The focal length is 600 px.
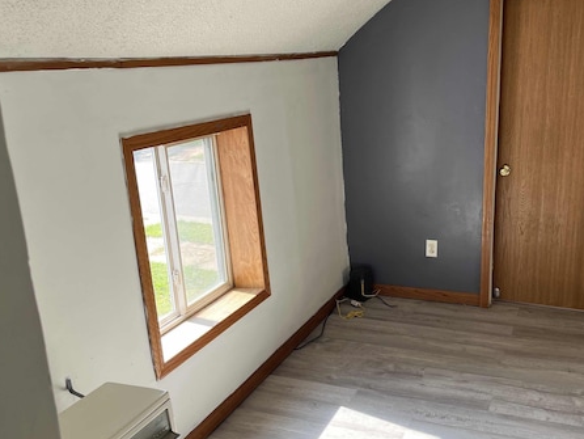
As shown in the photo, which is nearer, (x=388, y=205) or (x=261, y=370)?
(x=261, y=370)

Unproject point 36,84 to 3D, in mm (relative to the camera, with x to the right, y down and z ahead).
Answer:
(-760, -401, 1878)

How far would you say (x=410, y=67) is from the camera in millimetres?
3652

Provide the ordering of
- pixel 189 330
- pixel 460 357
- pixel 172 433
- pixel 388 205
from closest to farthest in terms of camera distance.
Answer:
pixel 172 433
pixel 189 330
pixel 460 357
pixel 388 205

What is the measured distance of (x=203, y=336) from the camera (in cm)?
266

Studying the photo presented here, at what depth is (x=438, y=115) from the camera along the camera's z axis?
12.0 ft

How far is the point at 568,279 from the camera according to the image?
358 cm

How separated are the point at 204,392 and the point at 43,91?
145 cm

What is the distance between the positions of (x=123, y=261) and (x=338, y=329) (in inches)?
69.9

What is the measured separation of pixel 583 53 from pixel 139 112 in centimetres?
244

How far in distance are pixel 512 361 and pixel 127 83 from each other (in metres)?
2.35

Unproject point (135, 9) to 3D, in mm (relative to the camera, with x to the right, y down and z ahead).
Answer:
(-486, -654, 1953)

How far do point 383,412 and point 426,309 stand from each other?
3.93 ft

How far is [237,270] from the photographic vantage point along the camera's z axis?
319 centimetres

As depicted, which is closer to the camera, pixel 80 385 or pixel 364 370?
pixel 80 385

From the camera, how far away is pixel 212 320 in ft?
9.28

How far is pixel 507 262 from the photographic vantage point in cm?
375

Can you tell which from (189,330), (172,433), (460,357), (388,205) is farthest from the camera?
(388,205)

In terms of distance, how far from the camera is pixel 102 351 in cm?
216

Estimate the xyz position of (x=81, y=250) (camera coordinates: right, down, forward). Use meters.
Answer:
(-0.69, 0.11, 2.05)

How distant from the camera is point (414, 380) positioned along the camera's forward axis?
302 cm

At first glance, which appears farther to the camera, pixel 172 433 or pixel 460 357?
pixel 460 357

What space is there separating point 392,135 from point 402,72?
391 mm
